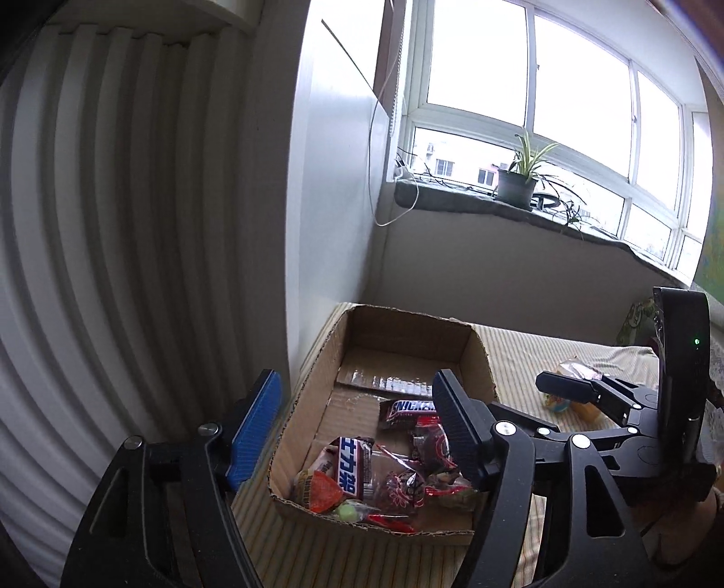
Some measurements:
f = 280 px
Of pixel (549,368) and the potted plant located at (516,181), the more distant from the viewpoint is the potted plant located at (516,181).
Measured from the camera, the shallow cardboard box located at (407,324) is 34.8 cm away.
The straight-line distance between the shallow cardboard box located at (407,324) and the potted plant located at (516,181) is 72.9 cm.
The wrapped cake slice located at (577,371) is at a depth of 29.3 cm.
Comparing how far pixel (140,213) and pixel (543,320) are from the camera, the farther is pixel (543,320).
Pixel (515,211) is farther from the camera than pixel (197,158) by 52.7 cm.
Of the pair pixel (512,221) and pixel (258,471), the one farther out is pixel (512,221).
